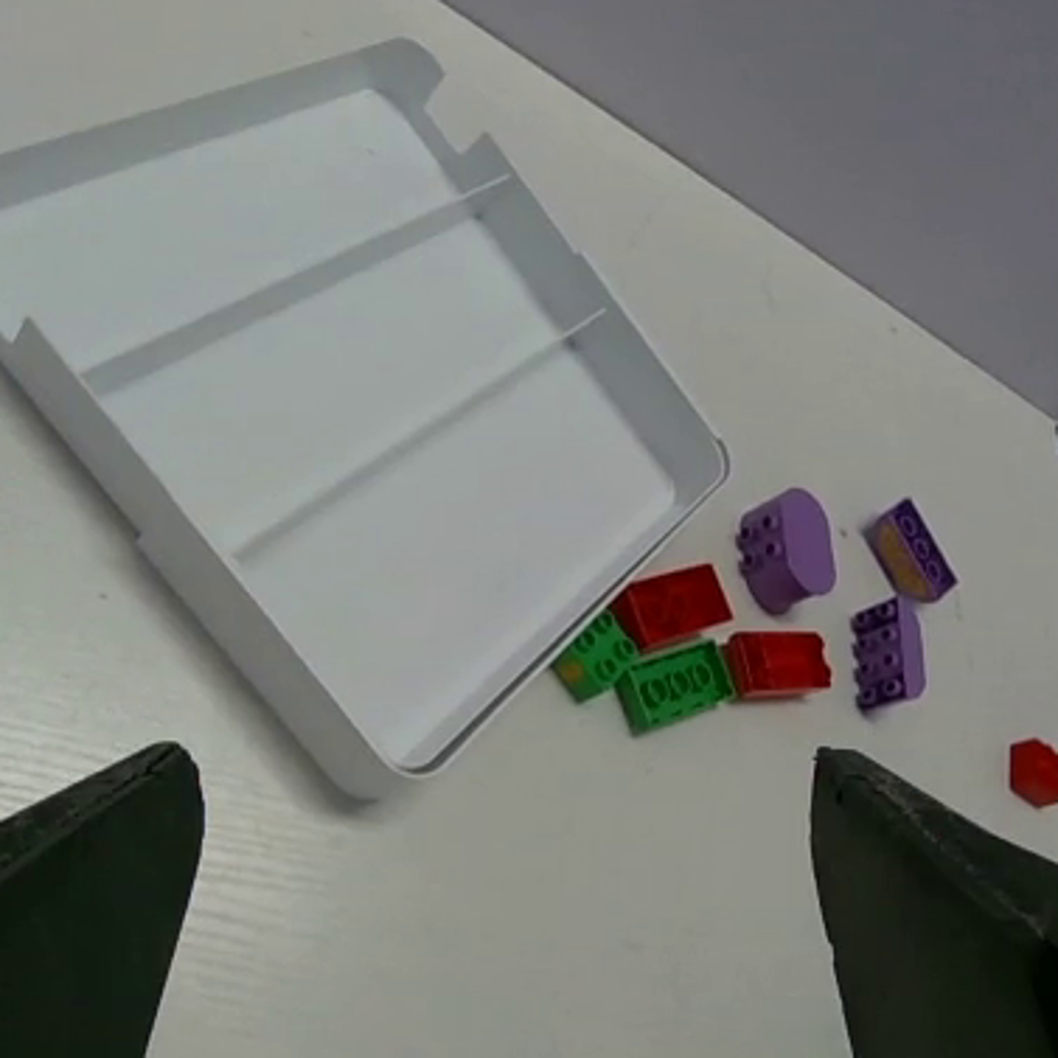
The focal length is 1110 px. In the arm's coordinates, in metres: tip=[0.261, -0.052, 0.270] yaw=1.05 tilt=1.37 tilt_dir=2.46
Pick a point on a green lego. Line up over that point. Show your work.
Green lego: pixel (683, 680)
Where the gripper would land: (25, 982)
Error right in the picture ≈ 0.270 m
Error up in the picture ≈ 0.165 m
Picture right, in the arm's axes = (cos(yaw), sin(yaw)) = (cos(1.05), sin(1.05)) = (0.498, 0.867)
Picture up, in the arm's axes = (-sin(yaw), cos(yaw)) = (-0.867, 0.498)
Move = error right * picture right + error up * picture up = 0.270 * (0.498, 0.867) + 0.165 * (-0.867, 0.498) = (-0.009, 0.316) m
New position = tip + move = (0.261, -0.052) + (-0.009, 0.316) = (0.252, 0.264) m
Distance to move = sqrt((-0.009)^2 + 0.316^2) = 0.316 m
Lined up before moving (within 0.02 m)? 0.316 >= 0.02, so no
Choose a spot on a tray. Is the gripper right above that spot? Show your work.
Tray: pixel (377, 419)
Where the gripper would land: (25, 982)
Error right in the picture ≈ 0.097 m
Error up in the picture ≈ 0.246 m
Picture right, in the arm's axes = (cos(yaw), sin(yaw)) = (cos(1.05), sin(1.05)) = (0.498, 0.867)
Picture up, in the arm's axes = (-sin(yaw), cos(yaw)) = (-0.867, 0.498)
Move = error right * picture right + error up * picture up = 0.097 * (0.498, 0.867) + 0.246 * (-0.867, 0.498) = (-0.165, 0.207) m
New position = tip + move = (0.261, -0.052) + (-0.165, 0.207) = (0.096, 0.155) m
Distance to move = sqrt((-0.165)^2 + 0.207^2) = 0.265 m
Lined up (within 0.02 m)? 0.265 >= 0.02, so no
